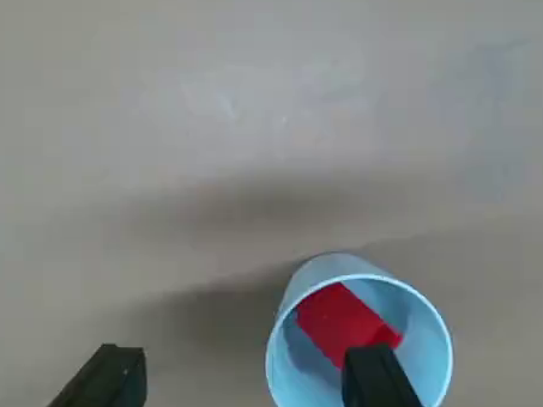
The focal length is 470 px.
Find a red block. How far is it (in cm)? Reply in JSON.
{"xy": [333, 316], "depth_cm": 22.0}
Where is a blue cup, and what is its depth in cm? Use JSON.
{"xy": [303, 380], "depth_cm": 22.5}
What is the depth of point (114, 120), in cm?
25.3
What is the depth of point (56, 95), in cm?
25.0
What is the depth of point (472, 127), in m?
0.258
